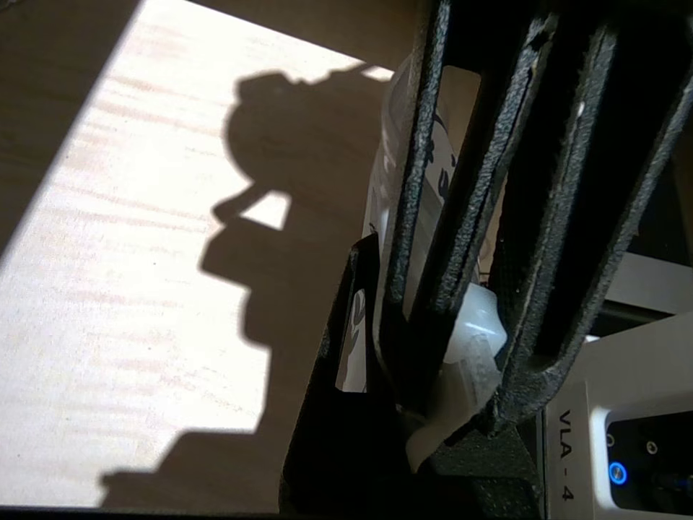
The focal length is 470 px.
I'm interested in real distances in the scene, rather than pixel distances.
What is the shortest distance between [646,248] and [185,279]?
1.367ft

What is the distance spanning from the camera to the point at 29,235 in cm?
20.6

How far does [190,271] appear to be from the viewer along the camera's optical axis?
21.9 cm

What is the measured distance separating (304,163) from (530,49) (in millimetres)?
210

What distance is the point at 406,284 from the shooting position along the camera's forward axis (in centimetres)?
6.6

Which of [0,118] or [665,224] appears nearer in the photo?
[0,118]

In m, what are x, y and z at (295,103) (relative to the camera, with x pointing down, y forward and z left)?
(-0.091, 0.274, 0.029)

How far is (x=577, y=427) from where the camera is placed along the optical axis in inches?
12.86

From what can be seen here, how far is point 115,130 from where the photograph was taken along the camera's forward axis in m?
0.24

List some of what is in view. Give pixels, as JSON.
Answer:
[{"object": "bag", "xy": [437, 152]}]

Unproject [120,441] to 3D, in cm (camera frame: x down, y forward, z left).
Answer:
(7.2, 18.4, 9.0)

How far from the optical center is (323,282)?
23.5cm

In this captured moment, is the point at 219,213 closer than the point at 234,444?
No

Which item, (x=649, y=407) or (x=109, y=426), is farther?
(x=649, y=407)

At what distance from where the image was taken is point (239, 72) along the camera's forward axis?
27.1 cm

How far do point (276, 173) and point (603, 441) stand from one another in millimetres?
276

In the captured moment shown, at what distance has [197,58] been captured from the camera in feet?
0.88

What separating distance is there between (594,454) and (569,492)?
3.6 cm
